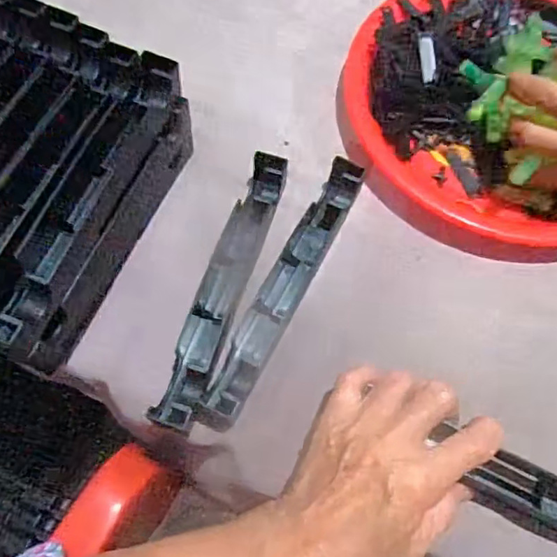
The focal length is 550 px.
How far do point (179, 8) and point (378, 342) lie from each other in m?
0.336

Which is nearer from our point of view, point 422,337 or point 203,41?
point 422,337

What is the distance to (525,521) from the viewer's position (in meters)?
0.321

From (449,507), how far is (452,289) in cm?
15.5

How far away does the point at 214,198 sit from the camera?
1.357ft

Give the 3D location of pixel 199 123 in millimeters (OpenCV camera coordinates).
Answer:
(-61, -119, 429)

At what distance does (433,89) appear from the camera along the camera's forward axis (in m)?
0.431

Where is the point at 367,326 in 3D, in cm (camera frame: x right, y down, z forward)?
(6.4, 3.4, 39.2)

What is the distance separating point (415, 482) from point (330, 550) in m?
0.053

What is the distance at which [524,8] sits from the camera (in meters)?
0.473

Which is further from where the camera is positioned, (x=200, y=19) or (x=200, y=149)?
(x=200, y=19)

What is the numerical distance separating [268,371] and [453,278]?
0.151m

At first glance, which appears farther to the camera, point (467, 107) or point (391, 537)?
point (467, 107)

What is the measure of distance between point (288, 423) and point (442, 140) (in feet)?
0.800

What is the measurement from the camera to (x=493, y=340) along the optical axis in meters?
0.392

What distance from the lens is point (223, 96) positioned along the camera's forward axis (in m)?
0.444

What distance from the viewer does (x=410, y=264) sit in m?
0.397

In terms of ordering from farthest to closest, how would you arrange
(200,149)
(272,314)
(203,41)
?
(203,41), (200,149), (272,314)

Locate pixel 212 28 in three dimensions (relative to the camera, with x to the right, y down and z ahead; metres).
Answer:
(-0.056, -0.213, 0.475)

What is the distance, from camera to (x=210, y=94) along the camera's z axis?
0.442m

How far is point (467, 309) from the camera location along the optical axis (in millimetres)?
396

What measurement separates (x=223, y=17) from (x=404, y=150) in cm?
20.0

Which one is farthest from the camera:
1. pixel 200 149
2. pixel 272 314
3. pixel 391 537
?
pixel 200 149
